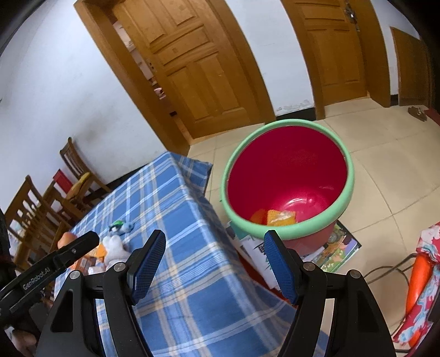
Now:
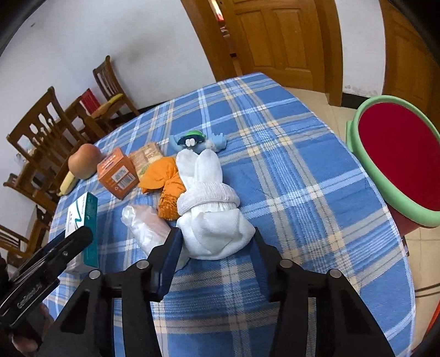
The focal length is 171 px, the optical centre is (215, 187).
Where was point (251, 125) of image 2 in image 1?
[146, 208]
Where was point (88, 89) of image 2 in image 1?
[59, 170]
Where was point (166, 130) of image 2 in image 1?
[110, 218]
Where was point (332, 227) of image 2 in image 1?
[171, 263]
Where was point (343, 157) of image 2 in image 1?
[187, 217]
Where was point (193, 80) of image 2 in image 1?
[144, 148]
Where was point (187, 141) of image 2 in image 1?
[112, 228]
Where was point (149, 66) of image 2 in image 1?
[105, 143]
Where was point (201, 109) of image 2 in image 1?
[126, 199]
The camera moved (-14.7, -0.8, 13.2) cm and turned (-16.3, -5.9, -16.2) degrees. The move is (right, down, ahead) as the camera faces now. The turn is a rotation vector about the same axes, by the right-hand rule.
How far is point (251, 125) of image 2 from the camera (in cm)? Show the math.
Match in image 1: (146, 208)
Lens distortion: too large to triangulate
Depth by eye ≈ 20.3 cm
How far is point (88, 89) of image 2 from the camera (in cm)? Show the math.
Match in image 1: (59, 170)
Lens distortion: too large to triangulate
Depth by eye ≈ 140.5 cm
